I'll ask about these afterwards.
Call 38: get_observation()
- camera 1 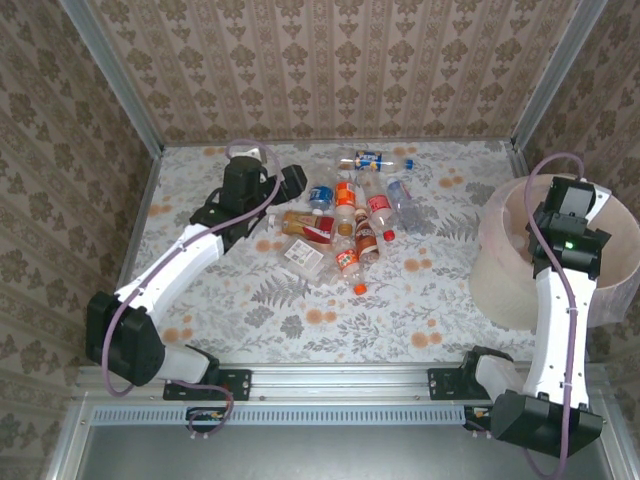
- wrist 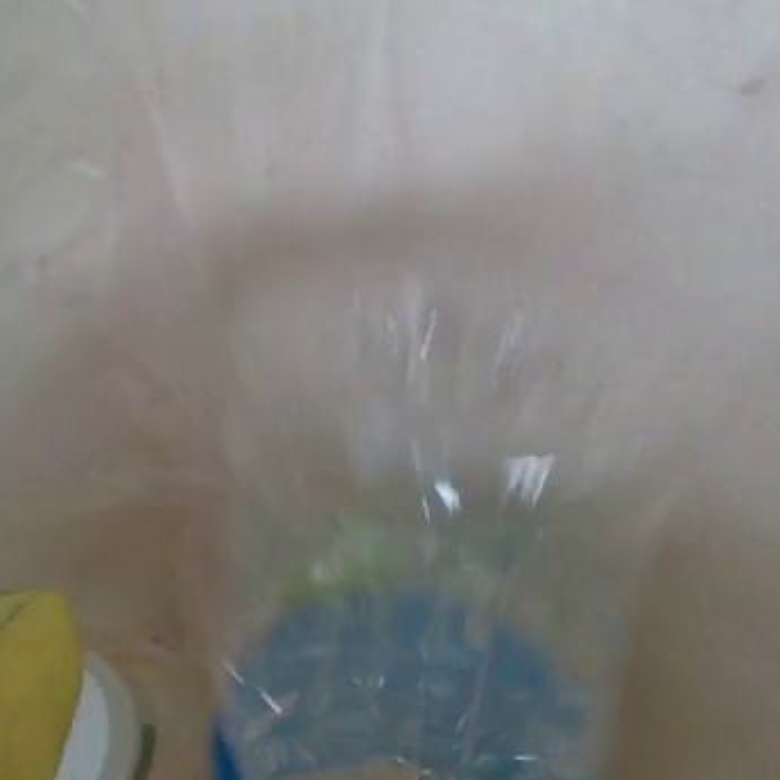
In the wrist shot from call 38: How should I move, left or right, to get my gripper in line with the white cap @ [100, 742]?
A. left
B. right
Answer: A
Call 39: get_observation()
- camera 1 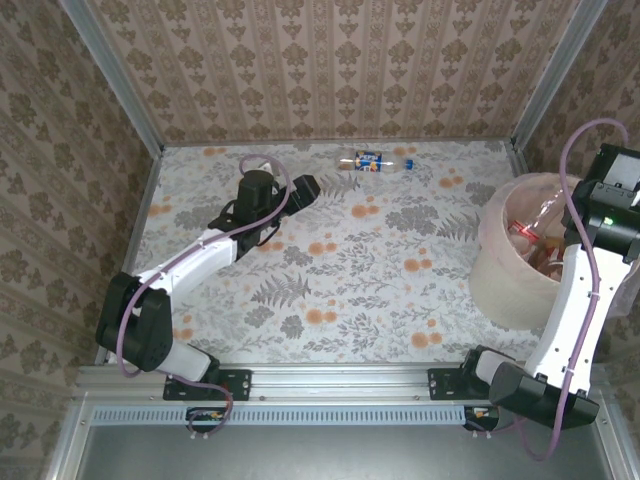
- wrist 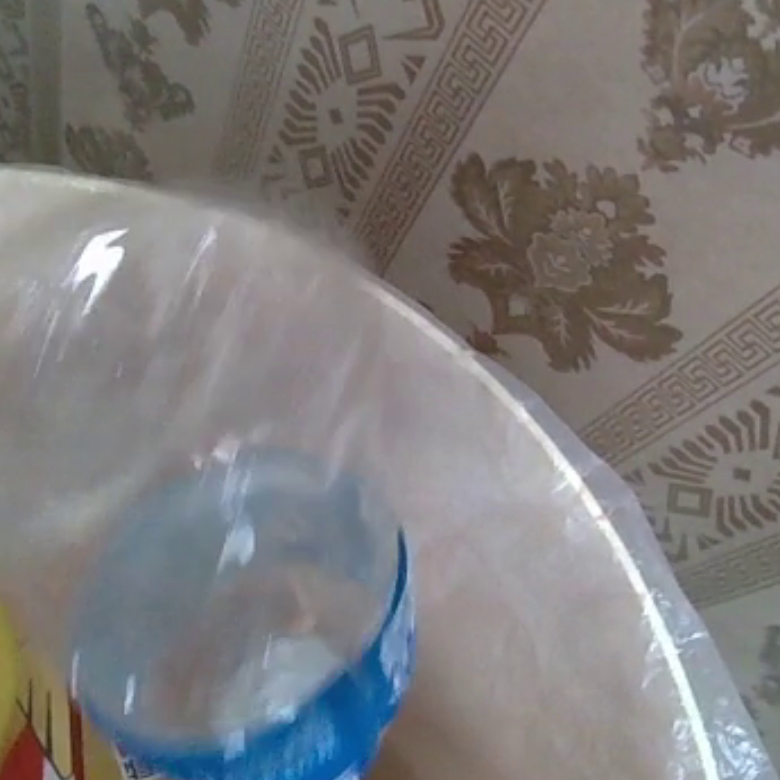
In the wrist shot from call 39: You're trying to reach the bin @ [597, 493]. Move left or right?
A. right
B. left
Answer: A
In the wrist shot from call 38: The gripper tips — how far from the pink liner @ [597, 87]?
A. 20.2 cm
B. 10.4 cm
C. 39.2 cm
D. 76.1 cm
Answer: B
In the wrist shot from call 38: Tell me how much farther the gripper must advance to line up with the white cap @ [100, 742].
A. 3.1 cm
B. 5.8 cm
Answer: B
